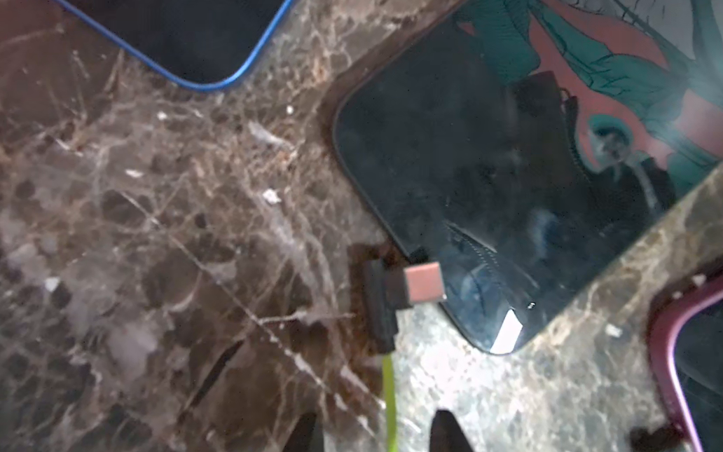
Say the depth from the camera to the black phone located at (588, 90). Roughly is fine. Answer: Roughly 11 cm.
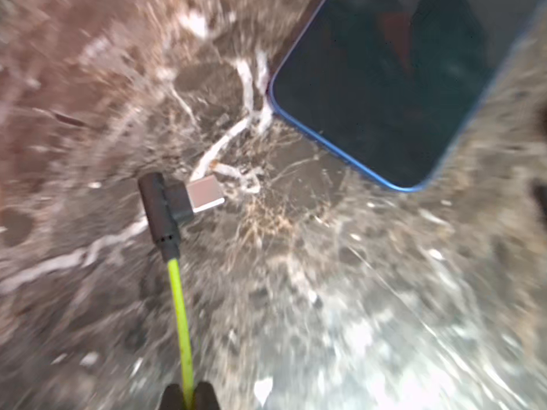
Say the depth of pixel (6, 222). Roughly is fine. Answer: Roughly 15 cm.
